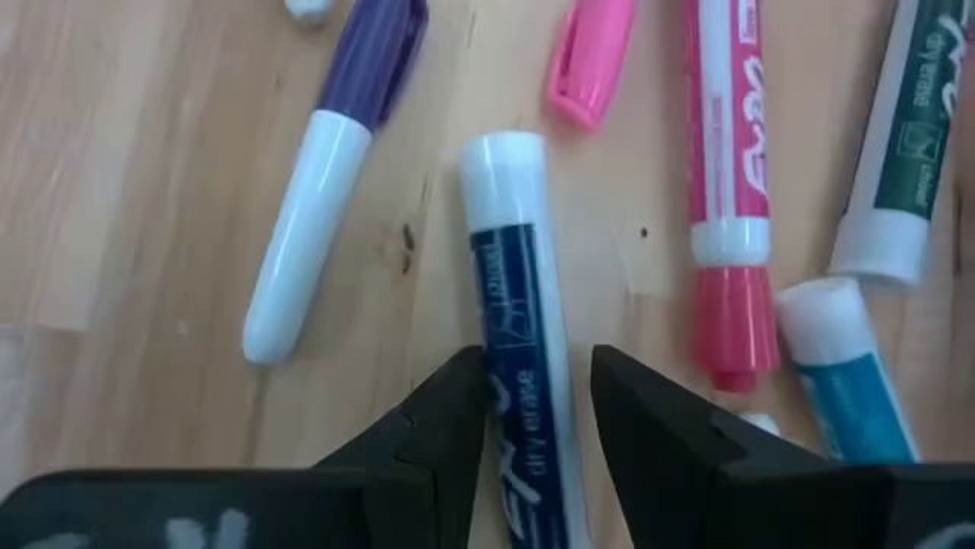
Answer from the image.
In order to be centred horizontally, the blue marker at (820, 307) would have to be shifted to the left.
From the camera's view, the green marker at (881, 238) is located, with respect to the hand, on the right.
